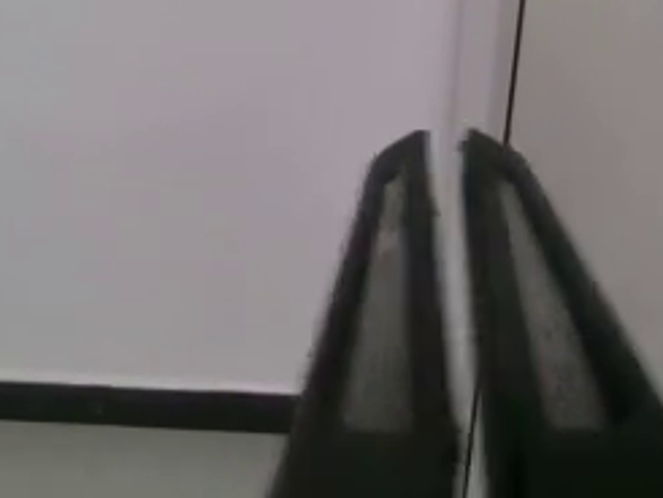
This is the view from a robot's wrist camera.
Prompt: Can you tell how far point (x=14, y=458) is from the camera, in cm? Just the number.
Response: 85.9

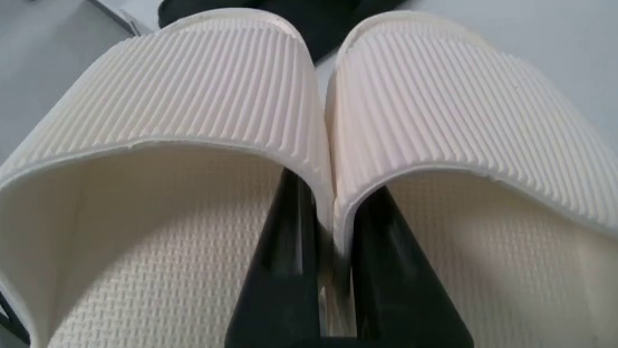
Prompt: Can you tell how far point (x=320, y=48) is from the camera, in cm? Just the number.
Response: 33.7

